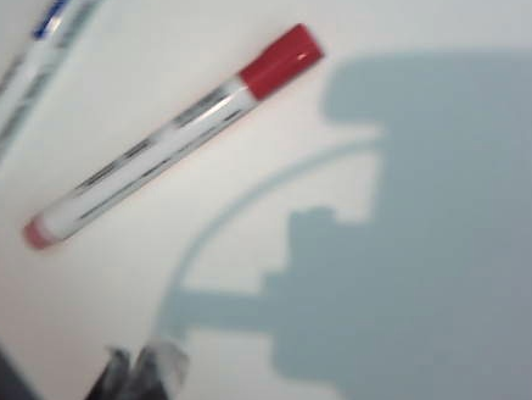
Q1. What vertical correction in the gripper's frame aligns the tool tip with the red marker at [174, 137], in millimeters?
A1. 42 mm down.

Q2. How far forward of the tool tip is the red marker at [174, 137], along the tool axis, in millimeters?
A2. 140 mm.

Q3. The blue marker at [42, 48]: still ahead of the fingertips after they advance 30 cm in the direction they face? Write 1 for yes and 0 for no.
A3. 0

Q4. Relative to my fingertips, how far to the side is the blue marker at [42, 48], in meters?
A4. 0.058 m left.

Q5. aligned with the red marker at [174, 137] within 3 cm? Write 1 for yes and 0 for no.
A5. 0

